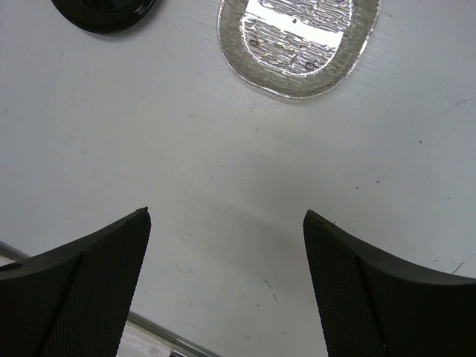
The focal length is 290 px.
What's the forward offset of the black plate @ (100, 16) from the fingertips along the tool axis in mm? Just the number.
262
Looking at the image, how far left or right of the fingertips is the black plate in mm? Just the number. Positive means right.
-148
